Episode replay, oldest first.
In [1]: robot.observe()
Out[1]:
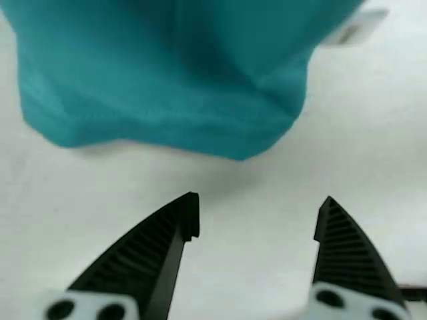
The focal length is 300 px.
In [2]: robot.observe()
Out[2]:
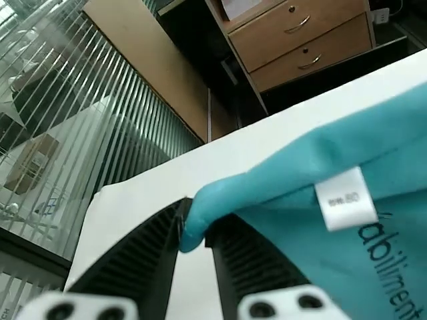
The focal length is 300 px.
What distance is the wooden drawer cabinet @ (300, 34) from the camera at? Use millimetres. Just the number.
1317
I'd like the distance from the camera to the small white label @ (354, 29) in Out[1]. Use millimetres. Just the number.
121
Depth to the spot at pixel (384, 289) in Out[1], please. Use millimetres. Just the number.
78
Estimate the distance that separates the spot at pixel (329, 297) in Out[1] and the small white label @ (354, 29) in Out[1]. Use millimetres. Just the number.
101
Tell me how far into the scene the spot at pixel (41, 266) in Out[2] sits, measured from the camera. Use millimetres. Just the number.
575
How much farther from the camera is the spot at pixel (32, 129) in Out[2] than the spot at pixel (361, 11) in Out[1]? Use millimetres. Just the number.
707
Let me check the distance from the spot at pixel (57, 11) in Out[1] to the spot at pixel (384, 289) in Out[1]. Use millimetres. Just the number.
138
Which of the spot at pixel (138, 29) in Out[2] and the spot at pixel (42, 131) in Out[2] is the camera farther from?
spot at pixel (138, 29) in Out[2]
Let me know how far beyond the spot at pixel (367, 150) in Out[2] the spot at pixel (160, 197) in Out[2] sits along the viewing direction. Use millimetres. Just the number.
493
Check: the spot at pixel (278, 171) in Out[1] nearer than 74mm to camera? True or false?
false
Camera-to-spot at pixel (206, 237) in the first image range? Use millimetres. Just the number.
171
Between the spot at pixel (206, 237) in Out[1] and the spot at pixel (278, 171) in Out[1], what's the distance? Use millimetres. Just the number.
56
